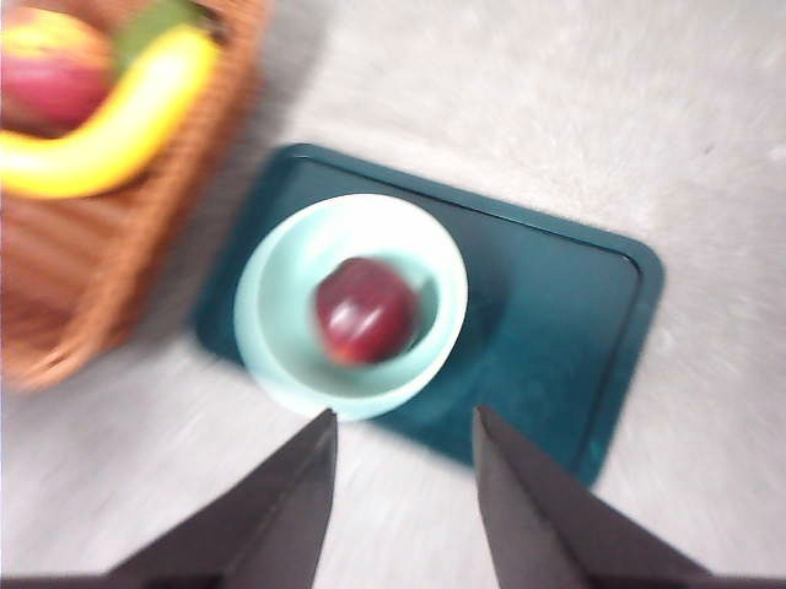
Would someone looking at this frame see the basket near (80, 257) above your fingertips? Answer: Yes.
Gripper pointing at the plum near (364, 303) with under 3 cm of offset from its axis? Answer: No
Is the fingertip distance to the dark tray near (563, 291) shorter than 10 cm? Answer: No
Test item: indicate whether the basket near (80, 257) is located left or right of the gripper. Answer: I'd say left.
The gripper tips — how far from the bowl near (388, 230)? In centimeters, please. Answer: Something like 20.7 cm.
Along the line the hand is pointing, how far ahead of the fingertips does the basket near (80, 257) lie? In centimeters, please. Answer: Something like 27.1 cm.
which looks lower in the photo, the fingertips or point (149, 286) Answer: In the photo, the fingertips appear lower than point (149, 286).
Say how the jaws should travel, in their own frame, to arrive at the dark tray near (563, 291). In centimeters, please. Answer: Move the gripper 9.5 cm right, 4.7 cm down and 20.5 cm forward.
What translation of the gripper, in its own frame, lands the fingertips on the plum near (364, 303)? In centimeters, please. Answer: The fingertips will meet the plum near (364, 303) after a gripper-frame move of 2.1 cm left, 3.7 cm down and 16.1 cm forward.
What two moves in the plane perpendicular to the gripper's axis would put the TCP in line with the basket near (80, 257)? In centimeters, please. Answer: In the tool frame, pointing the fingers straight at the basket near (80, 257) calls for a shift of 22.7 cm left and 4.6 cm down.
